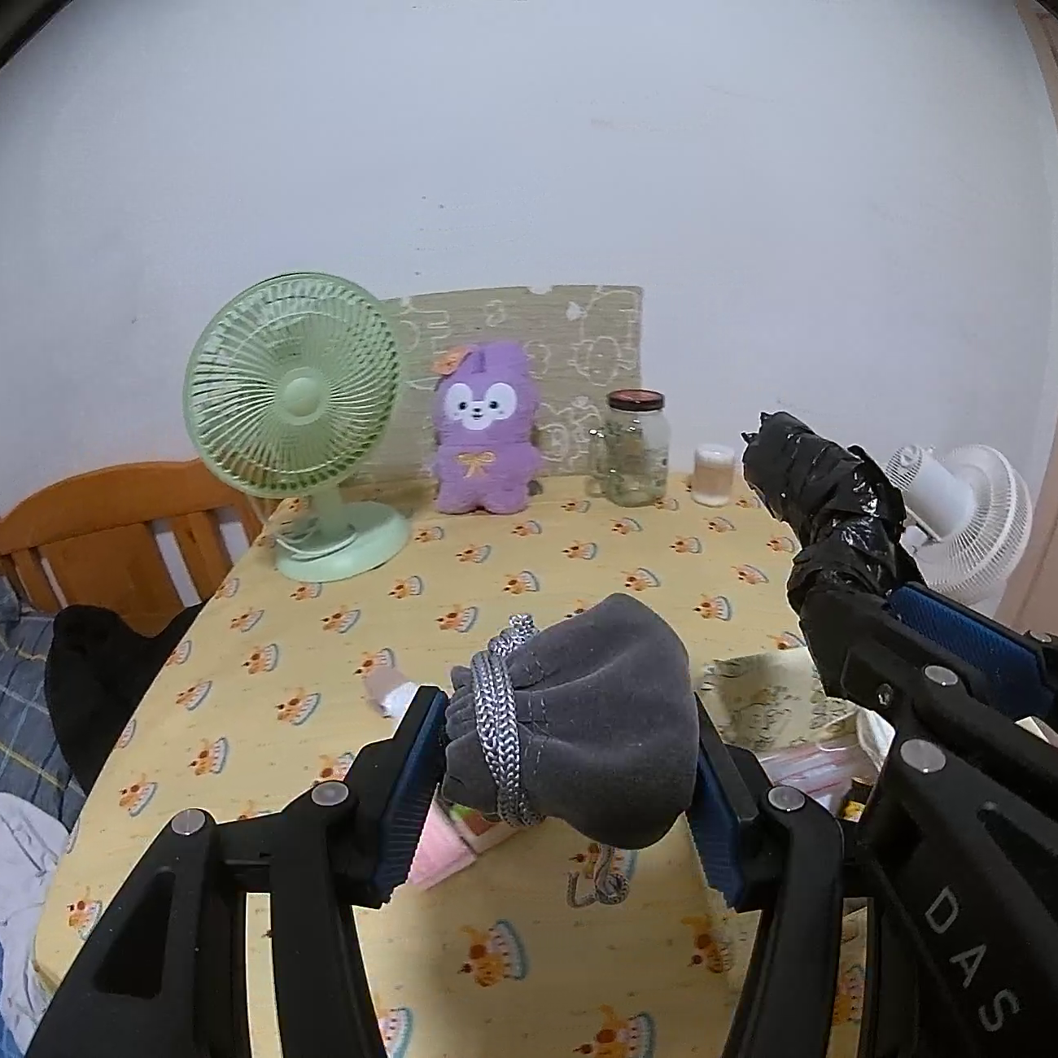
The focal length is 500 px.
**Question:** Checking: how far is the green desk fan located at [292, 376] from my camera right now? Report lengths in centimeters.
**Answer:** Around 36 centimeters.

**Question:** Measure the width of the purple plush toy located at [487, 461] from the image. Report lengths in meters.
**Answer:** Around 0.12 meters.

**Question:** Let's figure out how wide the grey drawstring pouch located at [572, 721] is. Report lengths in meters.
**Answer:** Around 0.05 meters.

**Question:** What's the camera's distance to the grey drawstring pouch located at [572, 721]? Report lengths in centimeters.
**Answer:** Around 9 centimeters.

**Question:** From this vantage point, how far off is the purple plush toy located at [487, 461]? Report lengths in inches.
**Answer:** Around 24 inches.

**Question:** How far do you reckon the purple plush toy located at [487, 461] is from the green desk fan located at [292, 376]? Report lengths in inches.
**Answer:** Around 11 inches.

